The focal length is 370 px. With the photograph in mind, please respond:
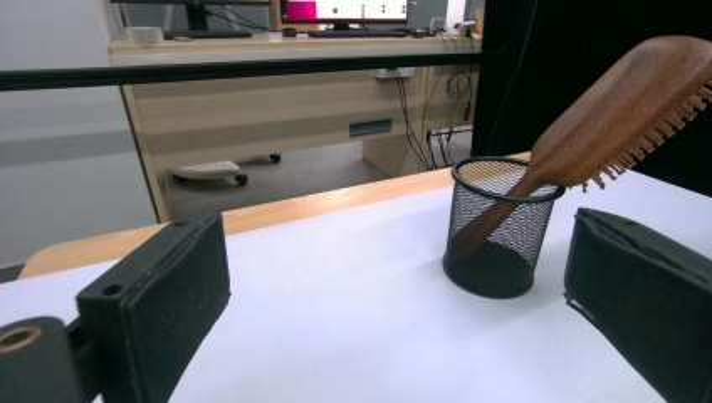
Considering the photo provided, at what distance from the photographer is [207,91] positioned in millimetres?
1267

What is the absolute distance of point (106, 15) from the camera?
116.5cm

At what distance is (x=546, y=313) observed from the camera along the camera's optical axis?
29.8 centimetres

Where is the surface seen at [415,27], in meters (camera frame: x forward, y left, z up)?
(1.708, -0.275, 0.818)

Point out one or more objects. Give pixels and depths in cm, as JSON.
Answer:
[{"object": "hairbrush", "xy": [625, 115], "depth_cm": 25.2}]

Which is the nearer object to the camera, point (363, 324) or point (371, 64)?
point (363, 324)

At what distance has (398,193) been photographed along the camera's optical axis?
20.91 inches

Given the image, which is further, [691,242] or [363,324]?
[691,242]

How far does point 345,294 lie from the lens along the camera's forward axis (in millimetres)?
316

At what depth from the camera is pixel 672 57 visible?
24.3 cm

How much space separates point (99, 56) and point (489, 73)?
132.6 centimetres

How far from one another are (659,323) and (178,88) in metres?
1.390

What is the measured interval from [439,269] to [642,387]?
0.543ft

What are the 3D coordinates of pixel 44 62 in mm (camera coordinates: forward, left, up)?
(1045, 904, 401)

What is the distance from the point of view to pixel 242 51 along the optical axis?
122.5 centimetres

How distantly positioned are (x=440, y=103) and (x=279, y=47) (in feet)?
2.618

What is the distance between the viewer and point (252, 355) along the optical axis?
0.259m

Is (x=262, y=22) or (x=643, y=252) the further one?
(x=262, y=22)
